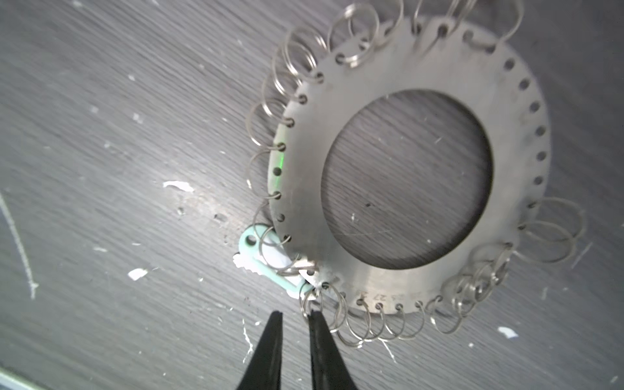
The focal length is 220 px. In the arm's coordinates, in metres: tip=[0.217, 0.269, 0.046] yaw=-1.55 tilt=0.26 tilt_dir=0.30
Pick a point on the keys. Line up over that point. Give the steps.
Keys: at (268, 251)
Going straight down, the gripper lands at: (300, 277)
Offset right in the picture ≈ -0.018 m
Offset up in the picture ≈ 0.015 m
Picture right, in the arm's axes = (cos(yaw), sin(yaw)) = (cos(-1.55), sin(-1.55)) = (0.021, -1.000)
Picture up, in the arm's axes = (-sin(yaw), cos(yaw)) = (1.000, 0.021)
Move = offset right × picture right + offset up × picture up = -0.018 × (0.021, -1.000) + 0.015 × (1.000, 0.021) = (0.015, 0.018) m
Goal = tip + move = (0.217, 0.269) + (0.015, 0.018) = (0.232, 0.287) m
Length of the move = √(0.015² + 0.018²) = 0.023 m
Lined up before the move (within 0.02 m)? 0.023 ≥ 0.02, so no
